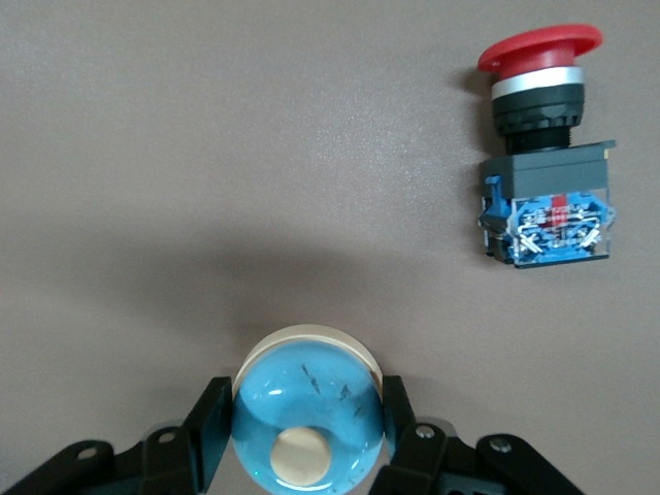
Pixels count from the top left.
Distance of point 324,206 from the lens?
16.1 centimetres

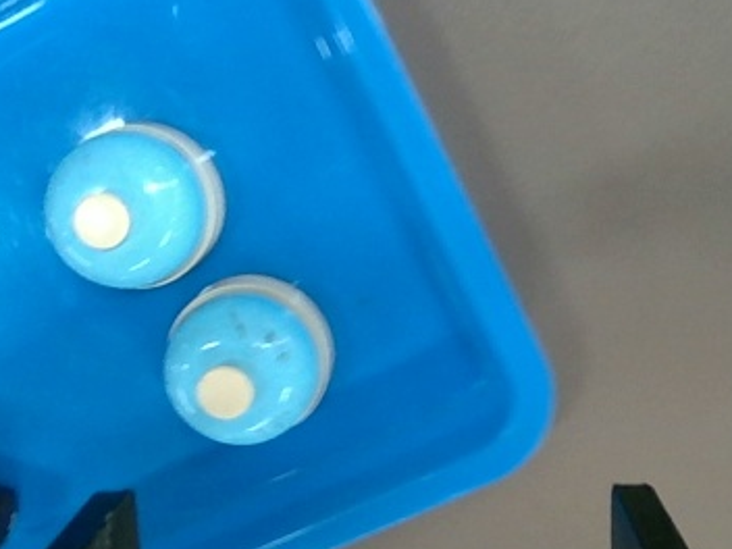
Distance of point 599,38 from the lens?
29.2 centimetres

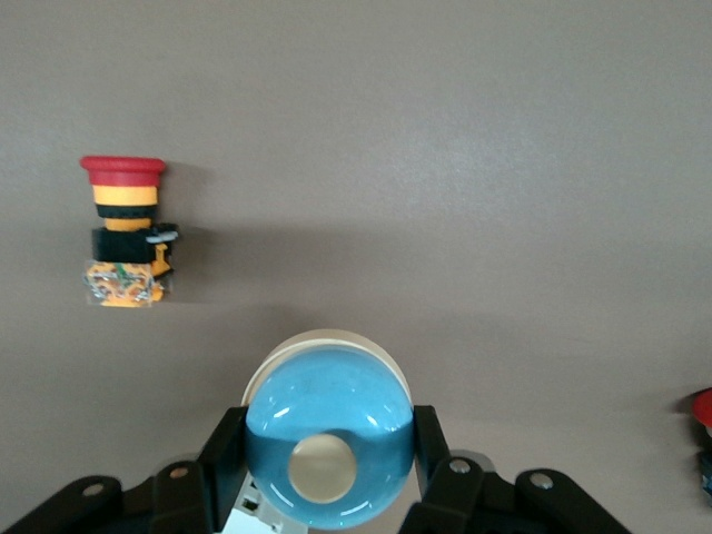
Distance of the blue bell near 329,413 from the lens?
13.0 centimetres

